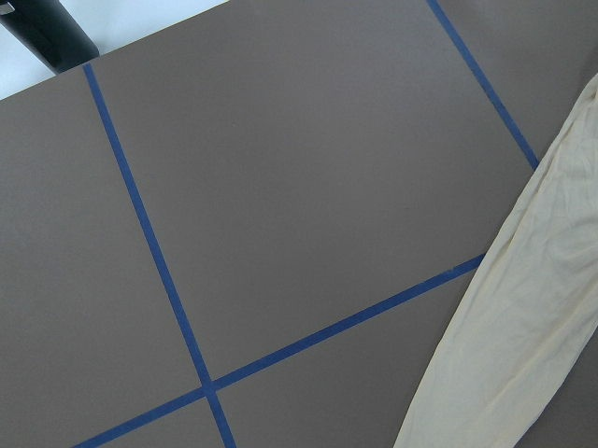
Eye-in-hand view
Checking: how far is the spot at (457, 432) from my camera right now?
Options: 40.1 cm | 25.7 cm | 62.4 cm | 97.3 cm
40.1 cm
Estimate how far from the lens the spot at (399, 99) is.
Options: 31.9 cm | 21.1 cm | 48.1 cm
48.1 cm
Please compute the straight-line distance between the spot at (121, 171) and the spot at (457, 432).
Options: 43.2 cm | 21.6 cm
43.2 cm
